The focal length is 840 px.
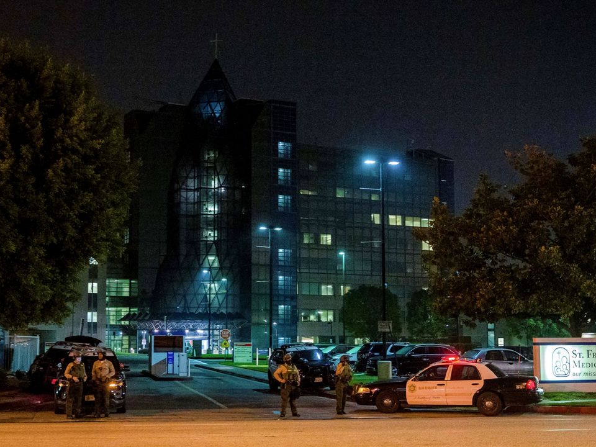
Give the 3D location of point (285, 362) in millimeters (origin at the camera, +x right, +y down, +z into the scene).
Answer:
(-315, 3622, 21717)

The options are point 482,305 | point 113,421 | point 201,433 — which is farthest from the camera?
point 482,305

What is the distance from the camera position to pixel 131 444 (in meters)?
13.9

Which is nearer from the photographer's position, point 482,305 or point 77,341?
point 482,305

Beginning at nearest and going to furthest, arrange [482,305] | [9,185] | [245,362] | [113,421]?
[113,421] < [9,185] < [482,305] < [245,362]

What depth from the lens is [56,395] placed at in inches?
834

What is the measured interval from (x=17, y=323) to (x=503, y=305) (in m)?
15.4

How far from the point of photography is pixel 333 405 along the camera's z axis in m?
26.0

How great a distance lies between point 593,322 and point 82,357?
17.5 metres

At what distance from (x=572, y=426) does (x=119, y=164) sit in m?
15.8

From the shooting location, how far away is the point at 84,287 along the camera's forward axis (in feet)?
251

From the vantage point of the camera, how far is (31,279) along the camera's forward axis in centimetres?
2412

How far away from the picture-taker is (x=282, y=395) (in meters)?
21.0

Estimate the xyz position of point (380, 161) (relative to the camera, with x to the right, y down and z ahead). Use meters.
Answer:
(3.75, -2.82, 38.20)

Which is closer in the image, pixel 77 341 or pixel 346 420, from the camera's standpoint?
pixel 346 420

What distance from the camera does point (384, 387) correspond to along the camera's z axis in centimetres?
2276

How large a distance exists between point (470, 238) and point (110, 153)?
12.3m

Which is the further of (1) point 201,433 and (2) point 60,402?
(2) point 60,402

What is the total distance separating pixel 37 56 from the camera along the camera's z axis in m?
24.9

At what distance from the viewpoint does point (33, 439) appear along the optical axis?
14.7m

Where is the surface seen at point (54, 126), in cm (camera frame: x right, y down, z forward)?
(-696, -278, 2382)

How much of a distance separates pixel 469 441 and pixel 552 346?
13513 mm

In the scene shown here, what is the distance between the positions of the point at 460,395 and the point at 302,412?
432 cm
